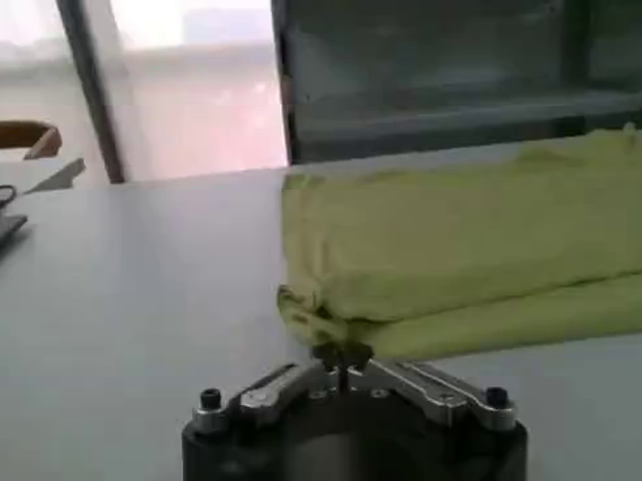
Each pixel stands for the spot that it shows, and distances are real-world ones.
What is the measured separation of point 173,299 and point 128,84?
59.85 inches

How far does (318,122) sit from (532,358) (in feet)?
3.216

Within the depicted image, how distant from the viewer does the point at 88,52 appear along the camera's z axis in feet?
4.902

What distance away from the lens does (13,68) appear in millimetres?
1518

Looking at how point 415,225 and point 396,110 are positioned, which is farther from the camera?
point 396,110

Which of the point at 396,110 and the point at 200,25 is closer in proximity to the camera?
the point at 396,110

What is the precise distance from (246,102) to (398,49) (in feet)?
1.859

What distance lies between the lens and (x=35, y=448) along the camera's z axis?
0.184 meters

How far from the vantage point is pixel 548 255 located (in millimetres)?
298

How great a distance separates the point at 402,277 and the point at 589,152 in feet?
1.182

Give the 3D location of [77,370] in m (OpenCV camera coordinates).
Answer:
(-0.132, 0.071, 0.229)

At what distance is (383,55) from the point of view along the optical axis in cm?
136.4

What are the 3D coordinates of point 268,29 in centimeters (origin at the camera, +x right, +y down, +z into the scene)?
(-17.9, -71.8, 146.9)

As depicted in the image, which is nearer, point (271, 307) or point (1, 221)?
point (271, 307)

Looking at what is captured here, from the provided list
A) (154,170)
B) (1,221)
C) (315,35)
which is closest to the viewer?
(1,221)

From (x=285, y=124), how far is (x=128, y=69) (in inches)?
35.31

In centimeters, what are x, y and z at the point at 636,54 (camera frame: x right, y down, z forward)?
(86.2, -50.9, 119.2)

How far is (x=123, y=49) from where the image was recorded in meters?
1.502

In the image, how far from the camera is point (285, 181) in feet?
1.570

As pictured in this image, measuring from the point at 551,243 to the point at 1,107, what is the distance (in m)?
1.910

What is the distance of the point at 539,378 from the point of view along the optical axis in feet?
0.664

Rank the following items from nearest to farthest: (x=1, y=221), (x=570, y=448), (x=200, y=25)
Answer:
(x=570, y=448) → (x=1, y=221) → (x=200, y=25)

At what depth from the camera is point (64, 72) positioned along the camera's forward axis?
5.025 ft
